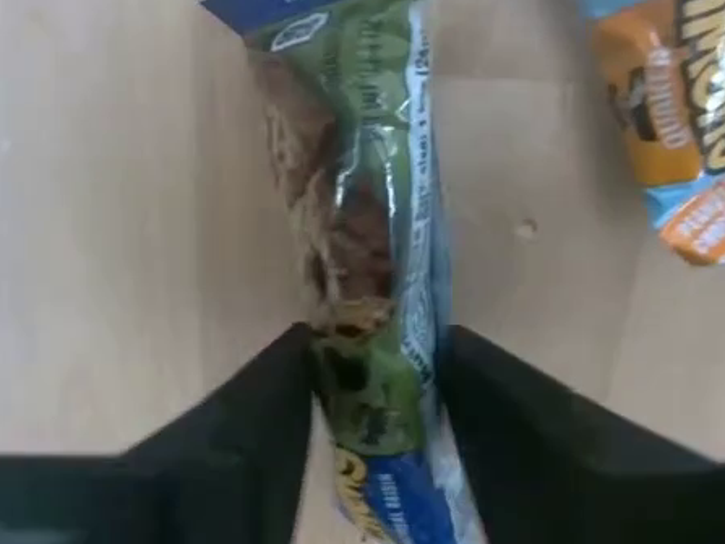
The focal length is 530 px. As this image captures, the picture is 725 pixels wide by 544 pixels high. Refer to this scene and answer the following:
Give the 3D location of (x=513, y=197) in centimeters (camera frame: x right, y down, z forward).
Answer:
(2.9, -1.5, 10.3)

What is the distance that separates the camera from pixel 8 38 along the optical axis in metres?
0.093

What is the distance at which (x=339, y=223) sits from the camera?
81 millimetres

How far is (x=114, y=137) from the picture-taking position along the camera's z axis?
0.099 m

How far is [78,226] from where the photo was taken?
0.341ft

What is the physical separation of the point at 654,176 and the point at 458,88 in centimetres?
3.7

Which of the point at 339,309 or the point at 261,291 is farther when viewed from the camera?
the point at 261,291

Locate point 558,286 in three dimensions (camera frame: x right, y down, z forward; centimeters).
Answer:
(4.0, 0.3, 10.9)

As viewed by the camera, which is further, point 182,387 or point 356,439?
point 182,387

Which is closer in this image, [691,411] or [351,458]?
[351,458]

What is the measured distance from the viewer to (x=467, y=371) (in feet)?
0.295

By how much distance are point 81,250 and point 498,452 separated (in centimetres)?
8.8

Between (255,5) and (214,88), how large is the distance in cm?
2.1

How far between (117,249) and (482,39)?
0.082 m

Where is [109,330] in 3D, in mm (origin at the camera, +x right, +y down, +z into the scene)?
(-55, 13, 111)

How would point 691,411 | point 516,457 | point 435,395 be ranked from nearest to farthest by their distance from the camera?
point 516,457 → point 435,395 → point 691,411

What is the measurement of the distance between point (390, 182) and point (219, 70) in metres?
0.042

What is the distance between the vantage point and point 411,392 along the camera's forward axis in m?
0.089

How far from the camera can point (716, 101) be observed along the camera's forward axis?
0.087m

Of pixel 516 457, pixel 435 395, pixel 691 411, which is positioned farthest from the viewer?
pixel 691 411

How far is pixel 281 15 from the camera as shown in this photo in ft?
0.255

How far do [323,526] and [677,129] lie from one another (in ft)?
0.365

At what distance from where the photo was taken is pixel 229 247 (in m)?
0.105
